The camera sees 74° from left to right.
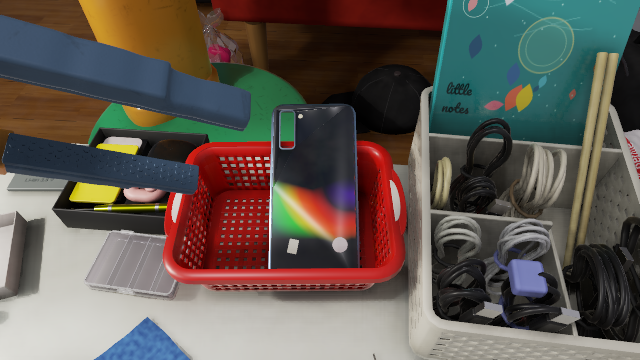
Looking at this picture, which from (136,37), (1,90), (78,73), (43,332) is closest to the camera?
(78,73)

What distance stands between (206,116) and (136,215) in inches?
8.84

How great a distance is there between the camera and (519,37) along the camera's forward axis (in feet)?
1.126

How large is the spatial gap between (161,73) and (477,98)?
281mm

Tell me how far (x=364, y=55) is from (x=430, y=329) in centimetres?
94.3

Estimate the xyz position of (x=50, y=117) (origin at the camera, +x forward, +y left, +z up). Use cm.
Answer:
(97.5, 61.5, 14.3)

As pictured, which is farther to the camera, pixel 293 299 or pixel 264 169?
pixel 264 169

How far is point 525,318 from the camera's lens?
0.297 meters

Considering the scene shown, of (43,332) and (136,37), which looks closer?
(43,332)

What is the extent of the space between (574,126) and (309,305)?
10.79 inches

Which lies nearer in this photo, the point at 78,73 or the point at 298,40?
the point at 78,73

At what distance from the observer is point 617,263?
0.933ft

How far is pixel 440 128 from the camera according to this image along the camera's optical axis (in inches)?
15.14

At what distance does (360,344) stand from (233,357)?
0.321ft

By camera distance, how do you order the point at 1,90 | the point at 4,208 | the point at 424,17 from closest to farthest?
1. the point at 4,208
2. the point at 424,17
3. the point at 1,90

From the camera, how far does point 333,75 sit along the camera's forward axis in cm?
106.8

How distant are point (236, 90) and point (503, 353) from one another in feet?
0.814

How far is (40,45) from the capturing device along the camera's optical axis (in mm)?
154

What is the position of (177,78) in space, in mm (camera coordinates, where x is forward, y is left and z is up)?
(180, 60, 43)

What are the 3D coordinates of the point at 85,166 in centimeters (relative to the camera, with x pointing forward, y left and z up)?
(23.8, 13.0, 0.8)

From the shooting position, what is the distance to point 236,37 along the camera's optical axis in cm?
117.4

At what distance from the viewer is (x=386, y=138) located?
93.0cm

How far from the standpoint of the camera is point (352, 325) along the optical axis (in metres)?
0.341
